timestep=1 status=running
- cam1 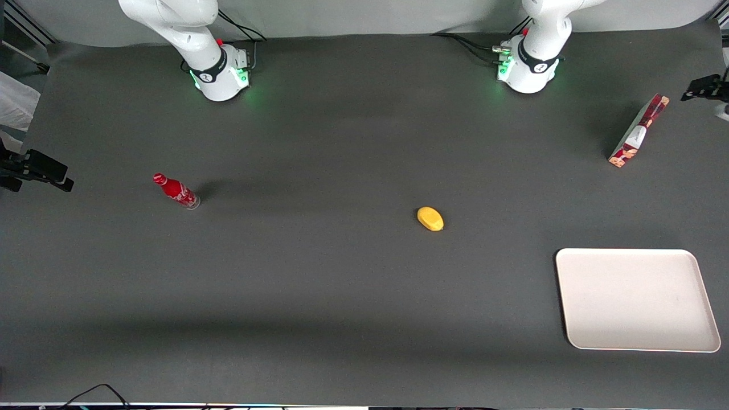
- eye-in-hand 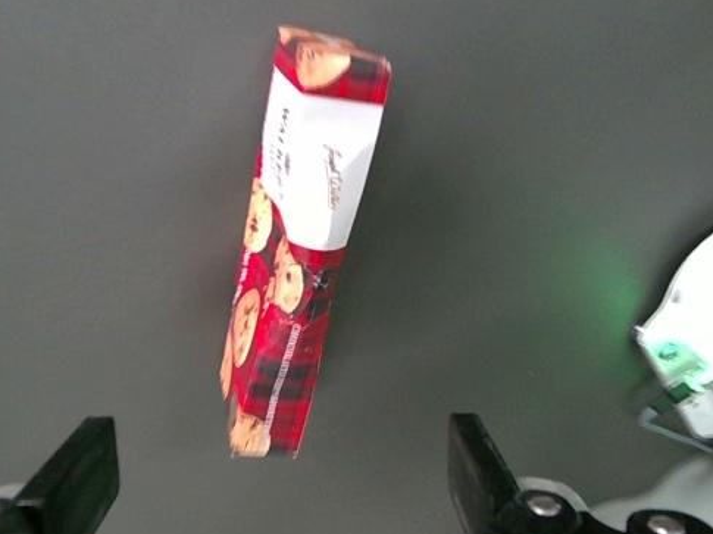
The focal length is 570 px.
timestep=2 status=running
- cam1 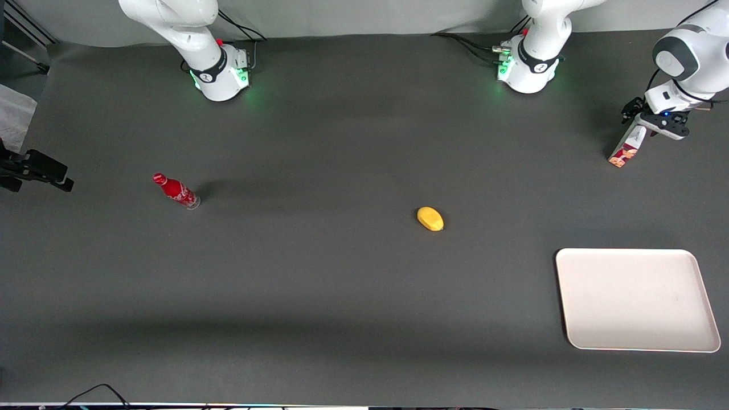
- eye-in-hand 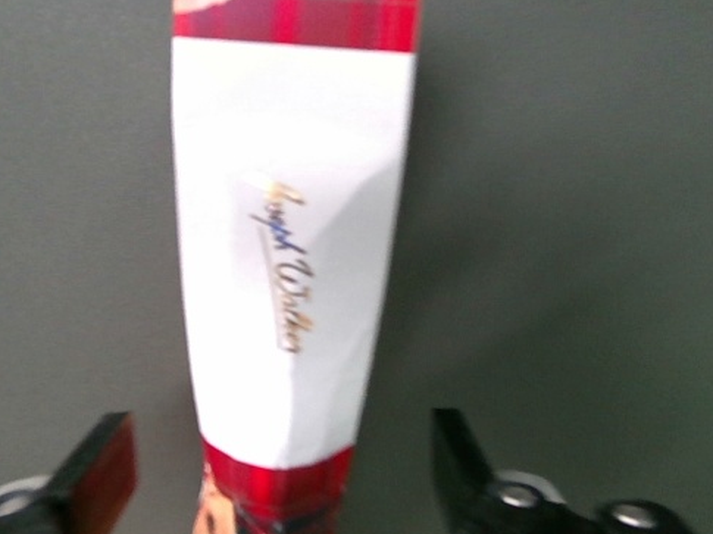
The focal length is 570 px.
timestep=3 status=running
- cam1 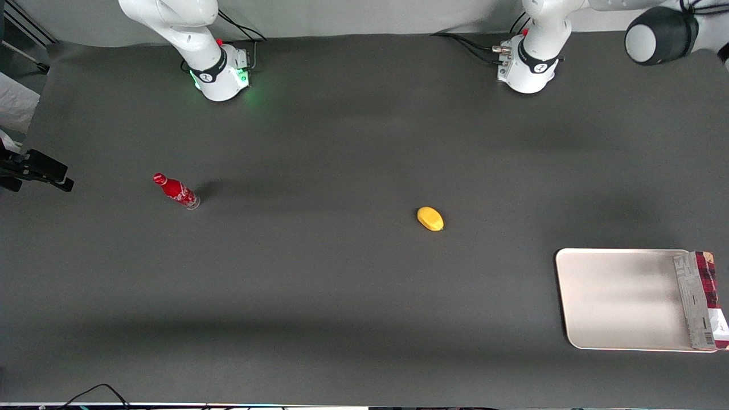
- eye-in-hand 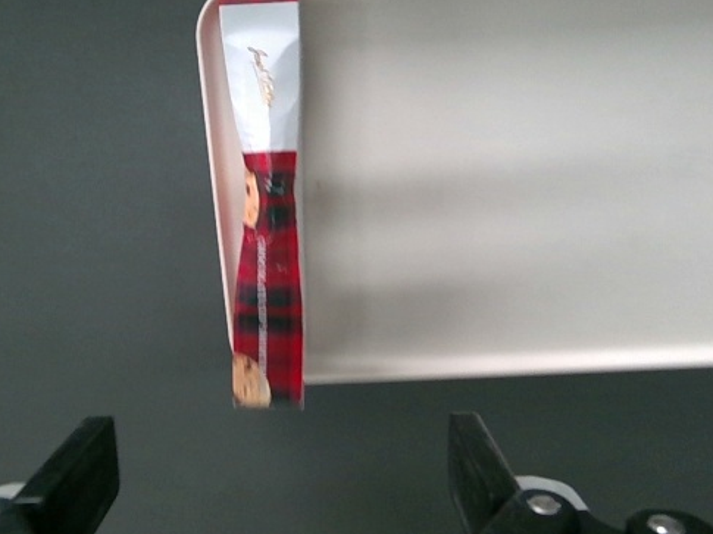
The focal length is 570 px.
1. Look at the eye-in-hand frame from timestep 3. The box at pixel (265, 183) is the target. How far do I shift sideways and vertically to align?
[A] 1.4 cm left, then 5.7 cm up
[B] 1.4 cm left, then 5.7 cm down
A
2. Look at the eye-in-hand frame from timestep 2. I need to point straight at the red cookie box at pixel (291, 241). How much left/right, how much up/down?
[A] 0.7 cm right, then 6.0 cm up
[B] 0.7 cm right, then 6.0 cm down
A
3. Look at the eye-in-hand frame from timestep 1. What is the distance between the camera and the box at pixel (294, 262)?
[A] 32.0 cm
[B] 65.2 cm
A
